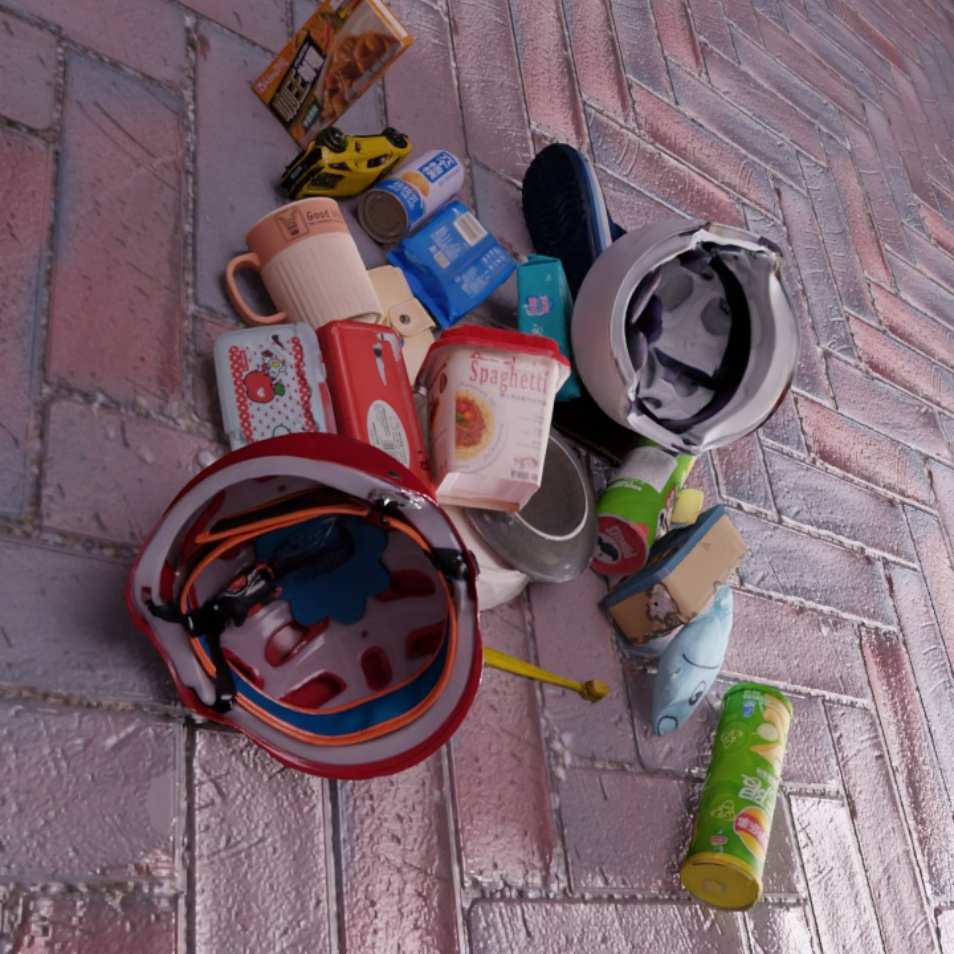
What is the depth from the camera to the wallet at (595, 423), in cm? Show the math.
Edges: (556, 399), (625, 458)
True size across the view: about 9.2 cm
Size in the image = sqrt((625 - 556)^2 + (458 - 399)^2) = 91 px
Focal length: about 1220 px
Distance = focal length * true size / size in the image = 1220 * 9.2 / 91 = 123.3 cm
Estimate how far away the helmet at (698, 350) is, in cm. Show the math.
Edges: (685, 219), (685, 452)
True size across the view: about 23.1 cm
Size in the image = 452 - 219 = 233 px
Distance = focal length * true size / size in the image = 1220 * 23.1 / 233 = 121.0 cm
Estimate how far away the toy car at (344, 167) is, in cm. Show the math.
Edges: (289, 164), (403, 159)
True size across the view: about 10.5 cm
Size in the image = sqrt((403 - 289)^2 + (164 - 159)^2) = 114 px
Distance = focal length * true size / size in the image = 1220 * 10.5 / 114 = 112.4 cm
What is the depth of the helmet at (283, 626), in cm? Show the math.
Edges: (125, 601), (477, 601)
True size across the view: about 23.8 cm
Size in the image = 477 - 125 = 352 px
Distance = focal length * true size / size in the image = 1220 * 23.8 / 352 = 82.5 cm
